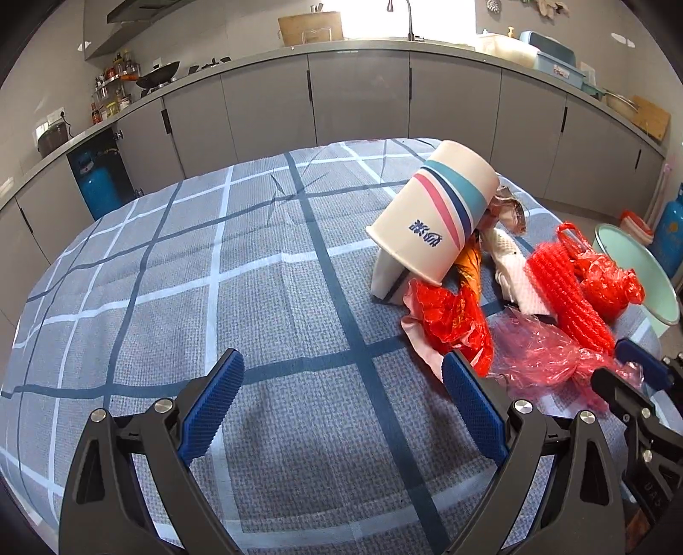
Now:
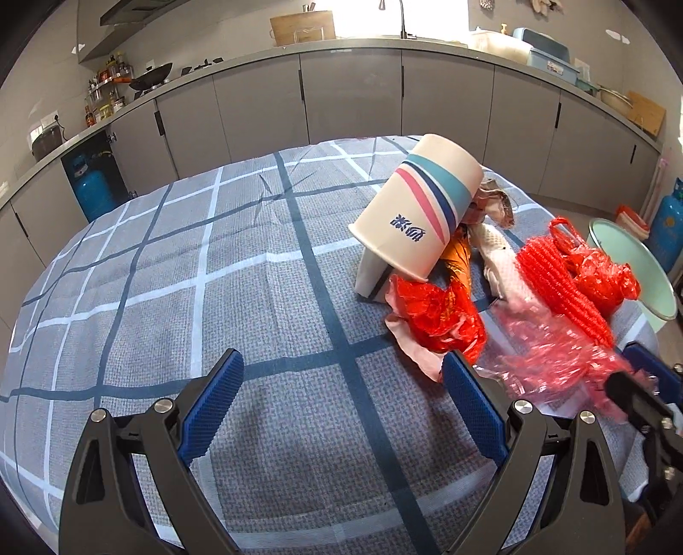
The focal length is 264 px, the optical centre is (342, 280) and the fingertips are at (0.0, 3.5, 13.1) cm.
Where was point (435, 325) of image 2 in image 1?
[447, 331]
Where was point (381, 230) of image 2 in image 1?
[399, 234]
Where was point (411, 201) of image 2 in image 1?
[429, 207]
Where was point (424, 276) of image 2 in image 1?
[438, 280]
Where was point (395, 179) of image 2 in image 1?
[414, 184]
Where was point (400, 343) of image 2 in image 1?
[414, 345]
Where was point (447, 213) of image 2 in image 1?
[463, 220]
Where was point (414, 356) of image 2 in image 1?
[427, 359]
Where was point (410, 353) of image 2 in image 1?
[424, 355]
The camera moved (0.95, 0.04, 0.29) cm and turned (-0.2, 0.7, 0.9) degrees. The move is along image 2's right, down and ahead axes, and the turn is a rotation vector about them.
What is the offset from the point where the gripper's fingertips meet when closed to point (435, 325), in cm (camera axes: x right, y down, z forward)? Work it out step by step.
In image 1: (447, 331)
Lens distortion: too large to triangulate
Estimated depth ≈ 13.6 cm
Right of the camera ≈ 5.1 cm
Down from the camera ≈ 2.4 cm
Offset = (right, down, depth) − fingertips = (5.1, 2.4, 13.6) − (0.0, 3.5, 13.1) = (5.1, -1.1, 0.5) cm
Between the fingers? no
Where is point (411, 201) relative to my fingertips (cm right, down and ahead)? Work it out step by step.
In image 1: (429, 207)
Lens distortion: too large to triangulate
Estimated depth ≈ 14.4 cm
Right of the camera ≈ 4.0 cm
Down from the camera ≈ -4.6 cm
Offset = (right, down, depth) − fingertips = (4.0, -4.6, 14.4) − (0.0, 3.5, 13.1) = (4.0, -8.1, 1.3) cm
Between the fingers? no
